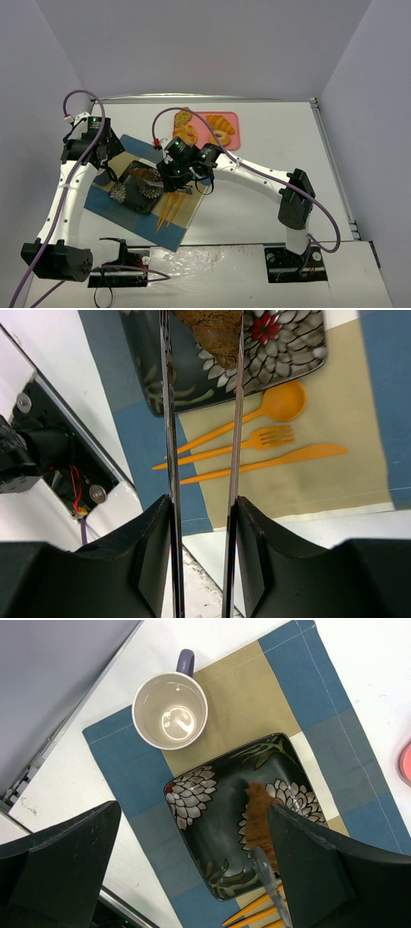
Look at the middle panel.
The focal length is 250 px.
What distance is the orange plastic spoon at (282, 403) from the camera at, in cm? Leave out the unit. 25.2
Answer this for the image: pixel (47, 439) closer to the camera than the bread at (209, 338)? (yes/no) no
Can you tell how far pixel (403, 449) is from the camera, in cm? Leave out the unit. 23.4
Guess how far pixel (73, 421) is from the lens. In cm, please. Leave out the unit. 35.7
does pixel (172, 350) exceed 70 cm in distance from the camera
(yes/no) no
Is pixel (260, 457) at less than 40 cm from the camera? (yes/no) yes
